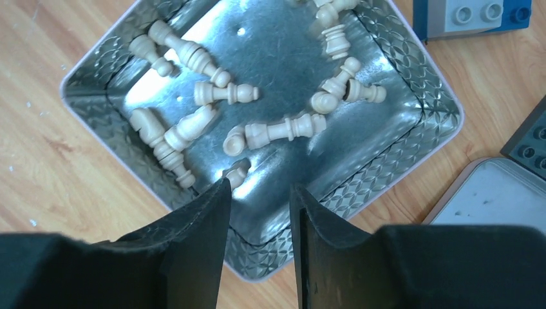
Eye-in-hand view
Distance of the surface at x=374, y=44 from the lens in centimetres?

19.0 centimetres

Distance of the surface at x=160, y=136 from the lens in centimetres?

19.0 centimetres

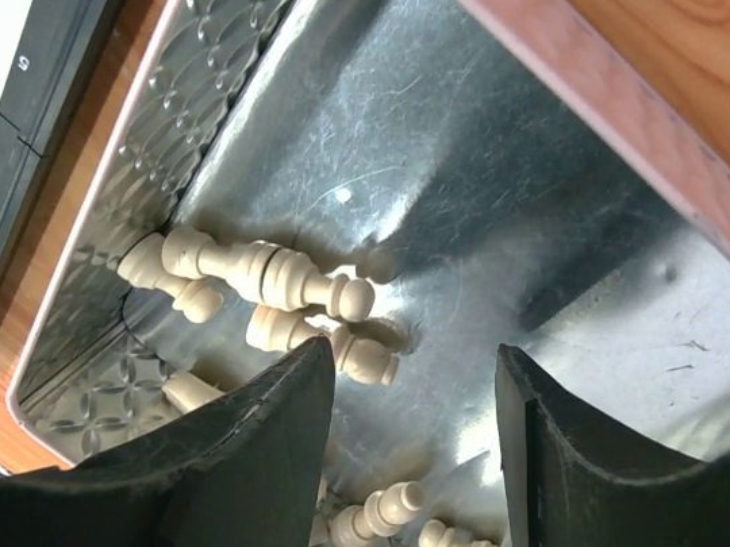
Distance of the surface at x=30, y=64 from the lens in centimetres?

14.5 centimetres

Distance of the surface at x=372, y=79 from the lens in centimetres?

13.2 centimetres

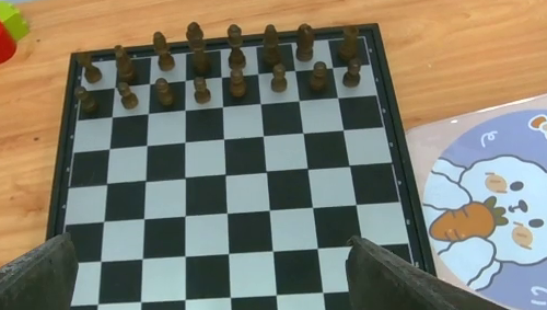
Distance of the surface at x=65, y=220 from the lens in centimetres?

38.7 centimetres

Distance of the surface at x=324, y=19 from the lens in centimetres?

52.9 centimetres

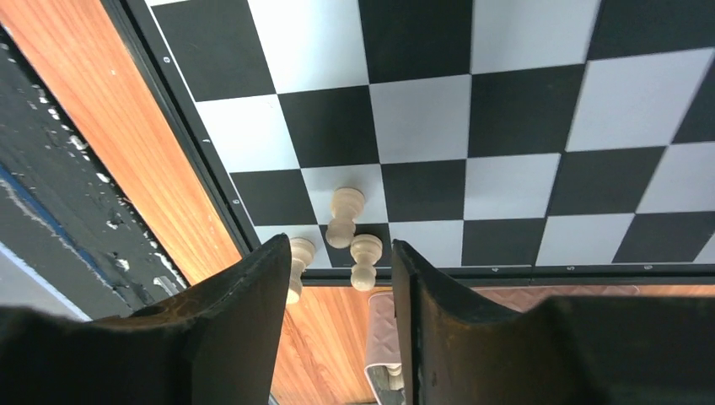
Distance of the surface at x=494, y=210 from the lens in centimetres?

16.4 centimetres

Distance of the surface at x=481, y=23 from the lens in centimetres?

11.3 centimetres

